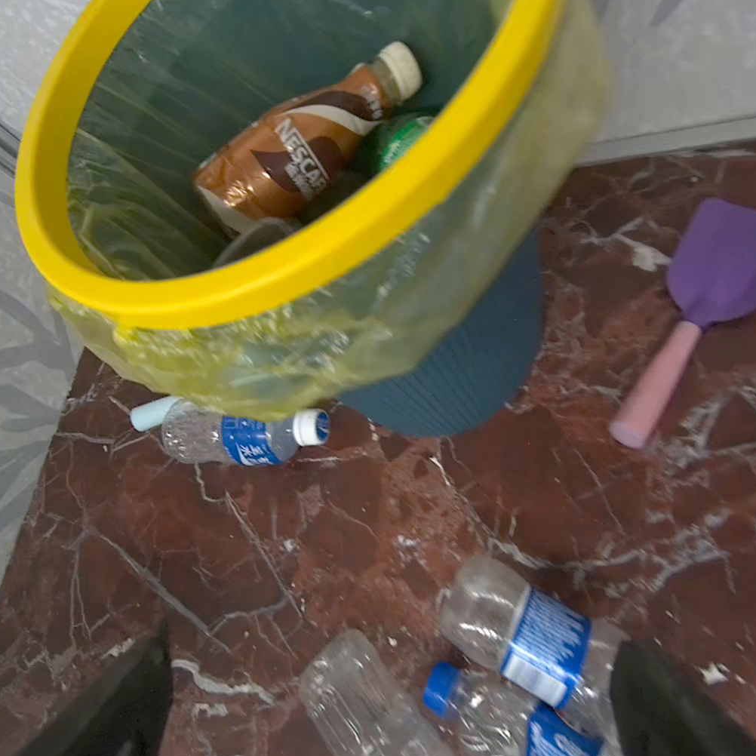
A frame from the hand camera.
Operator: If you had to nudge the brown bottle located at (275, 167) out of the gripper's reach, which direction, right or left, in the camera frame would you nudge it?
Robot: left
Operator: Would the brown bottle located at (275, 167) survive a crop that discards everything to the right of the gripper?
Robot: yes
